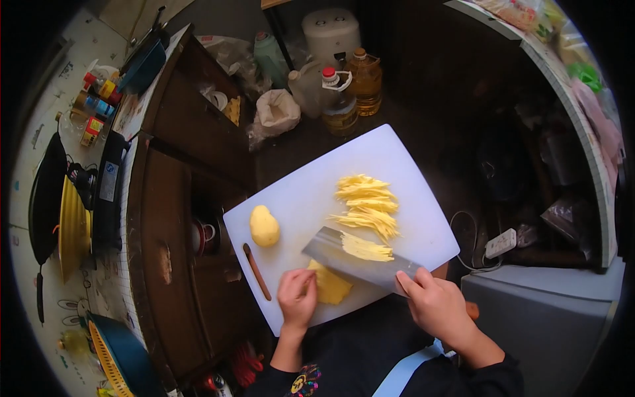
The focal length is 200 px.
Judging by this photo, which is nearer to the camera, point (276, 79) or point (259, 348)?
point (259, 348)

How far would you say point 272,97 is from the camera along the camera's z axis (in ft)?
2.676

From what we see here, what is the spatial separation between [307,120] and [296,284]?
78.8 cm

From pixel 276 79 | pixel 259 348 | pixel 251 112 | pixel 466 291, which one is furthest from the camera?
pixel 251 112

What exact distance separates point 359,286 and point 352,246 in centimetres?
9.2

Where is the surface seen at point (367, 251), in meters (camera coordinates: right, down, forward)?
(0.079, 0.071, 0.334)

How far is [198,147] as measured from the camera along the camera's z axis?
0.518m

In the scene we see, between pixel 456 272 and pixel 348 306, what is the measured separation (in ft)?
1.882

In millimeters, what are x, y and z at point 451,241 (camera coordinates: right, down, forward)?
(261, 63, 345)

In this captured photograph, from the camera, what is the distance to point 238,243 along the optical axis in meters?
0.443

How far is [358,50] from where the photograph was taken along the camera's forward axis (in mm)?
555

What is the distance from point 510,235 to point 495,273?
14.7cm

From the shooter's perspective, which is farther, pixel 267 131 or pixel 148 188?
pixel 267 131

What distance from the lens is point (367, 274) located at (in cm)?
27.8

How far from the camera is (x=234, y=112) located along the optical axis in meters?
0.884

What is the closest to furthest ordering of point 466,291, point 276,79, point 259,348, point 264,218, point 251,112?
point 264,218 < point 466,291 < point 259,348 < point 276,79 < point 251,112

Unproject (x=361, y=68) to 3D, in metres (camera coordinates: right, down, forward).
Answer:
(0.149, -0.519, 0.608)

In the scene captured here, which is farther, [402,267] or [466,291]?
[466,291]

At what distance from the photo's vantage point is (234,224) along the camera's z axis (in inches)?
17.80

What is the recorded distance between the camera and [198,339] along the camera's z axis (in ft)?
1.109

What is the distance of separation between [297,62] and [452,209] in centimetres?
91.8

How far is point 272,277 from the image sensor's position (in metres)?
0.404

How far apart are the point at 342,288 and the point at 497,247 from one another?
2.162 feet
